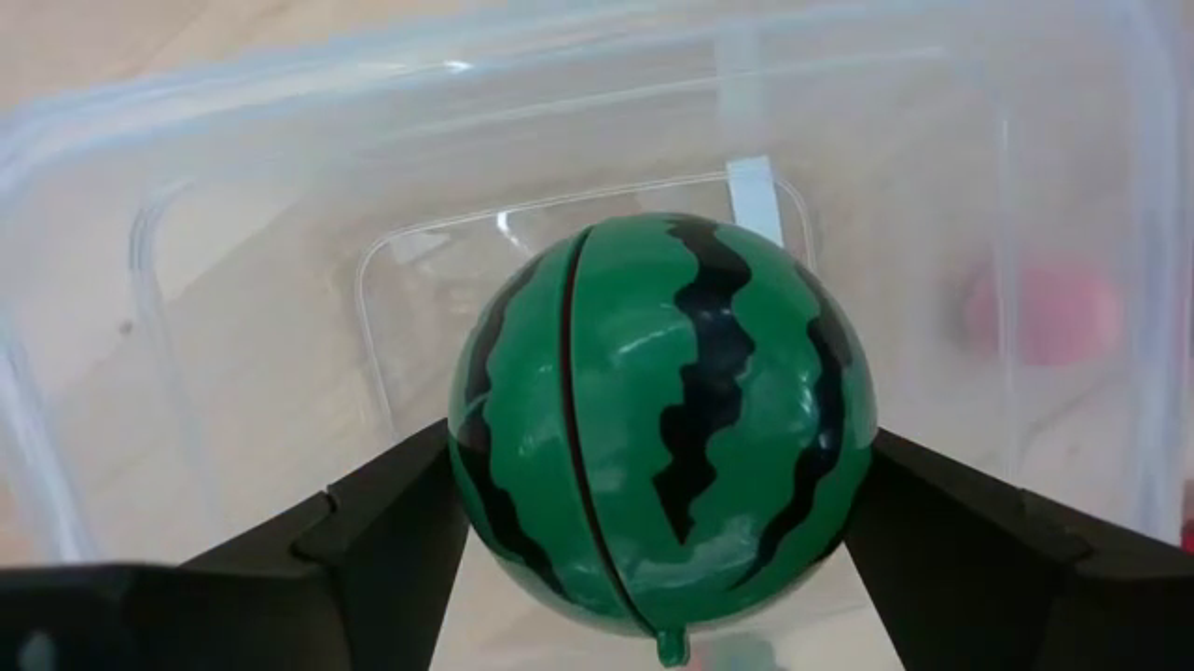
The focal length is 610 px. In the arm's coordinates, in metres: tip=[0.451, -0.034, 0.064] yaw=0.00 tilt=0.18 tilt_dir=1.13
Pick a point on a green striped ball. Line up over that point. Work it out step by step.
Green striped ball: pixel (663, 429)
Where the gripper would land: (657, 447)
Error right in the image ~ -0.005 m
Error up in the image ~ 0.015 m
Image right, in the arm's axes = (cos(yaw), sin(yaw)) = (cos(0.00), sin(0.00)) = (1.000, 0.000)
Image up, in the arm's axes = (-sin(yaw), cos(yaw)) = (0.000, 1.000)
Move = error right * image right + error up * image up = -0.005 * (1.000, 0.000) + 0.015 * (0.000, 1.000) = (-0.005, 0.015) m
New position = tip + move = (0.451, -0.034) + (-0.005, 0.015) = (0.446, -0.019) m
Distance to move = sqrt((-0.005)**2 + 0.015**2) = 0.016 m
Lined up before the move (within 0.02 m)? 0.016 < 0.02, so yes
